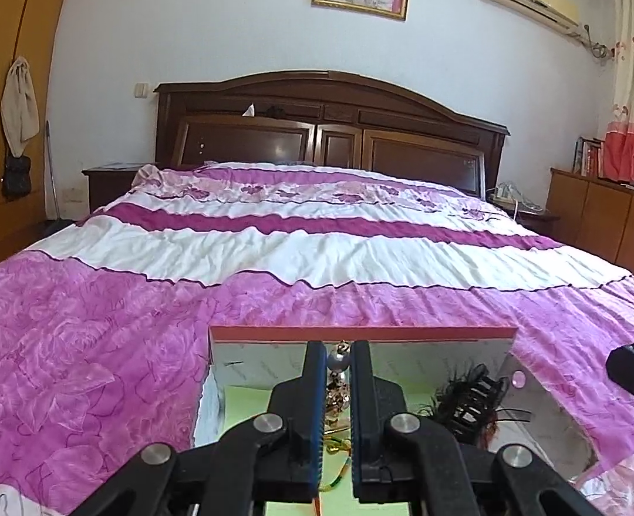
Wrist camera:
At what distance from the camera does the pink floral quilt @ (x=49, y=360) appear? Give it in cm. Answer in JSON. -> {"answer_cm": 27.8}
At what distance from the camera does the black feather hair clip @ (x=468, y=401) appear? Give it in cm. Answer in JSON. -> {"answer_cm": 24.7}
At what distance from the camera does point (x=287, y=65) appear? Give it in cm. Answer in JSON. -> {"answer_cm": 178.0}
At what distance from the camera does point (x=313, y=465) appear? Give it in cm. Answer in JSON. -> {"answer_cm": 6.8}
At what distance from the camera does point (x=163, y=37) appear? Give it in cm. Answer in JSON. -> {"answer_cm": 165.6}
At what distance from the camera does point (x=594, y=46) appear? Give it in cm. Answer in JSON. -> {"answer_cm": 167.9}
